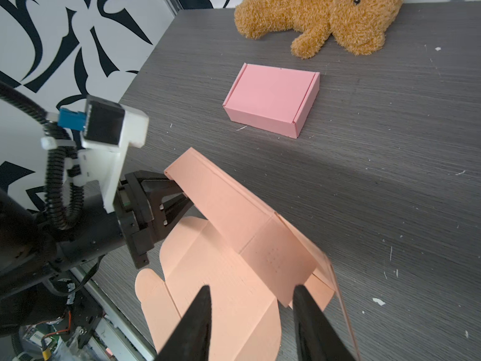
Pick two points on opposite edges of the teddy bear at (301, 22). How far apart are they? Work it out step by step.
Actual size ≈ 29.3 cm
Opposite edges: (235, 22), (391, 22)
Apparent size = 391 − 235 = 156 px
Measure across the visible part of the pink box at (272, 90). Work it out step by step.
Actual size ≈ 11.1 cm
Opposite edges: (262, 128), (279, 67)
Apparent size = √((279 − 262)² + (128 − 67)²) = 63 px
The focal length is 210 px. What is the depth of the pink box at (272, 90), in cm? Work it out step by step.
Distance = focal length × actual size ÷ apparent size = 210 × 11.1 ÷ 63 = 37.0 cm
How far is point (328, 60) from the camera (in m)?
0.41
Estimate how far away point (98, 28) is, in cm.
58.3
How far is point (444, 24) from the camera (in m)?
0.36
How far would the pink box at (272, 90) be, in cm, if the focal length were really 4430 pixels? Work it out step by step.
Distance = focal length × actual size ÷ apparent size = 4430 × 11.1 ÷ 63 = 780.5 cm
